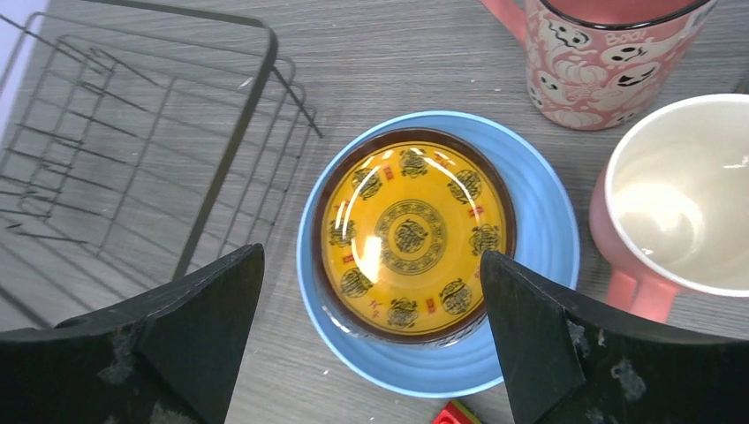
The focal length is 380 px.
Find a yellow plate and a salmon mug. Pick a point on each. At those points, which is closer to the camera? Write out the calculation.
Yellow plate: pixel (414, 208), depth ≈ 28.0 cm
Salmon mug: pixel (669, 202), depth ≈ 23.6 cm
Compare the depths: 23.6 < 28.0
Closer to the camera: salmon mug
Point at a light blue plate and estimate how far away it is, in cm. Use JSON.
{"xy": [453, 371], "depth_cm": 24.8}
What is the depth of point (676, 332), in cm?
7.2
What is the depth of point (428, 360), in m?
0.26
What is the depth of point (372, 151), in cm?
29.1
